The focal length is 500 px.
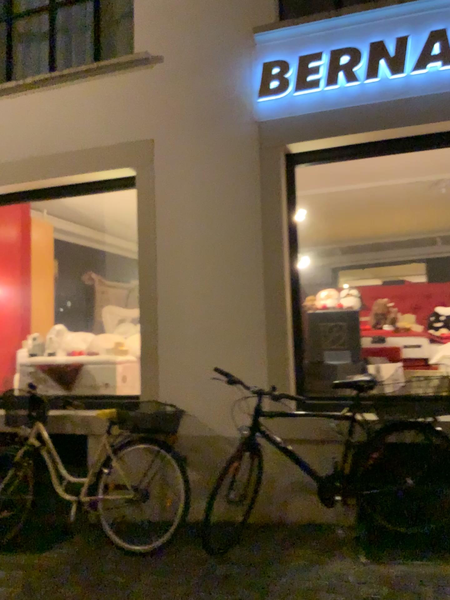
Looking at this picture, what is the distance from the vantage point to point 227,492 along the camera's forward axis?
3488 mm

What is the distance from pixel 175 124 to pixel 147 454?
2471 millimetres

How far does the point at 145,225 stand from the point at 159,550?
229 cm

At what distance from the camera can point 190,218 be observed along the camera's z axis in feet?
12.5

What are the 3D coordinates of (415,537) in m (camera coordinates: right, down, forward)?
(1.12, 1.43, 2.95)

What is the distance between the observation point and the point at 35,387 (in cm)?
436

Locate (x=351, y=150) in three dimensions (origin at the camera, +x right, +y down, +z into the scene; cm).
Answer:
(89, -100, 351)

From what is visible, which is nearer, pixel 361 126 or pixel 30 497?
pixel 361 126

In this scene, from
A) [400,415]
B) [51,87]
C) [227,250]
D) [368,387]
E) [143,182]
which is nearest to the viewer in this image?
[400,415]

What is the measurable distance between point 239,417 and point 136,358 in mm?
1092

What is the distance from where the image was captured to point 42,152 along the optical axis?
4305 mm

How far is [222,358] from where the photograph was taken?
3633mm

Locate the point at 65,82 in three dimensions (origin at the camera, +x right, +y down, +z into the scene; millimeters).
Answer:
(-1337, -1784, 4246)

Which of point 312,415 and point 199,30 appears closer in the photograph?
point 312,415

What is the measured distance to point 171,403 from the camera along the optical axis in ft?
12.3

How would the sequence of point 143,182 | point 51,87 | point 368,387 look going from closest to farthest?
point 368,387
point 143,182
point 51,87

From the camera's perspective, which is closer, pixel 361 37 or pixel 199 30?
pixel 361 37

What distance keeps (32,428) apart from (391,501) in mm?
2608

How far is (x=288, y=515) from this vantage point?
3.37 m

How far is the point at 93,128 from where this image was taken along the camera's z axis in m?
4.16

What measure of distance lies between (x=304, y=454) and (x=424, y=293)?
1376 millimetres

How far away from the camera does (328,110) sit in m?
3.55

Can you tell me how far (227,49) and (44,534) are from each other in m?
3.87
